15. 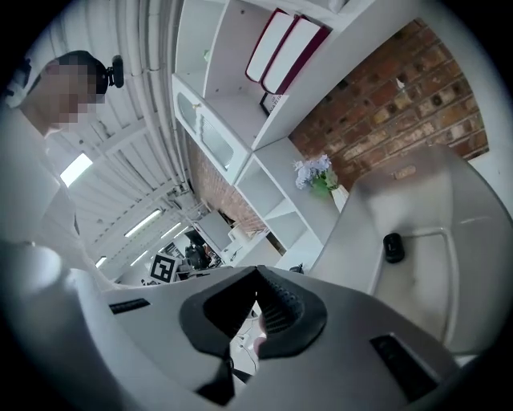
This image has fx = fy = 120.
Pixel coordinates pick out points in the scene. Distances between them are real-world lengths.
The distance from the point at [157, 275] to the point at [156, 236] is 491.9 centimeters.
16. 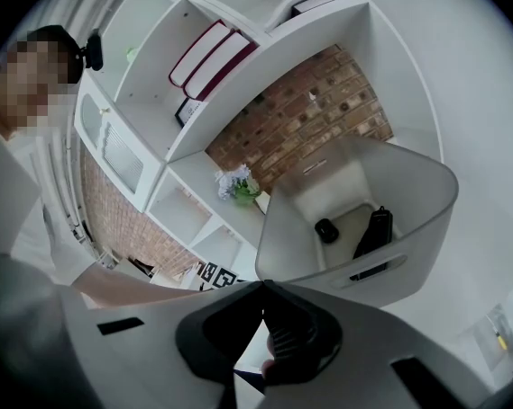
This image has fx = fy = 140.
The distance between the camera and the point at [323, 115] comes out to 47.1 centimeters.
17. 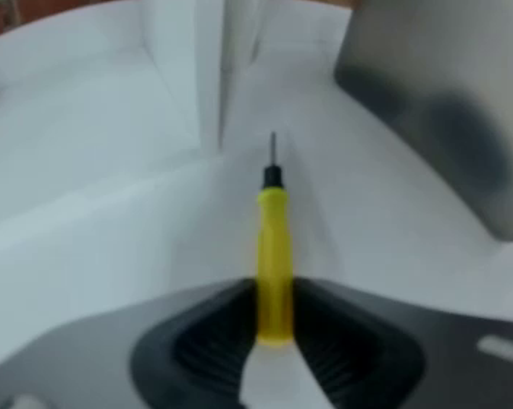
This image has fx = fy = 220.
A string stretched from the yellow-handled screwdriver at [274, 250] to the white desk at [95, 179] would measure 12.8 centimeters.
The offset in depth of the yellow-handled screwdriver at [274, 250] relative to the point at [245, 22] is -7.6 centimeters.
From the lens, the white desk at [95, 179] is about 13.2 centimeters away.
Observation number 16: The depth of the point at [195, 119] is 29.9 centimeters.
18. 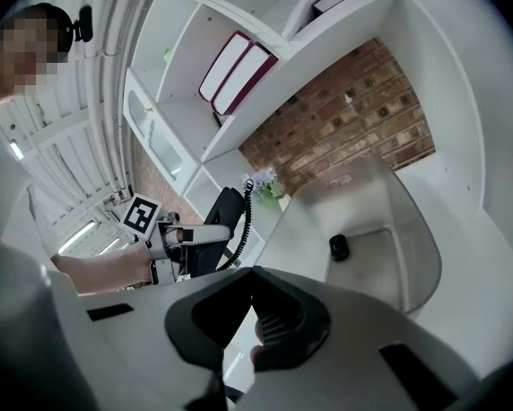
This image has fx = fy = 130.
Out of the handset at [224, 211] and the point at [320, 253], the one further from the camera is the point at [320, 253].
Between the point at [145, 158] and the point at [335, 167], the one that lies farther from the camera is the point at [145, 158].
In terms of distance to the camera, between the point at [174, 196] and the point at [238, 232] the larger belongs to the point at [174, 196].
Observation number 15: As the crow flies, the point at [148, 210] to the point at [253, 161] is 403.5 centimeters.
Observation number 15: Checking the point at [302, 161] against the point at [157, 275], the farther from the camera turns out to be the point at [302, 161].
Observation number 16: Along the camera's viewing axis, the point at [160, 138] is 39.4 centimeters out.
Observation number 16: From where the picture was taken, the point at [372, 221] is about 26.2 centimeters away.
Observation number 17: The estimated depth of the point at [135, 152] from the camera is 14.9 centimeters.
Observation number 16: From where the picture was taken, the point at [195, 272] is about 108.9 centimeters away.
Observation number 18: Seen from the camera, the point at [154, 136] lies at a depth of 48.8 centimeters.
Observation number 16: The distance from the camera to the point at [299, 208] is 44.8 centimeters.
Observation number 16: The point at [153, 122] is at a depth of 39.7 centimeters.
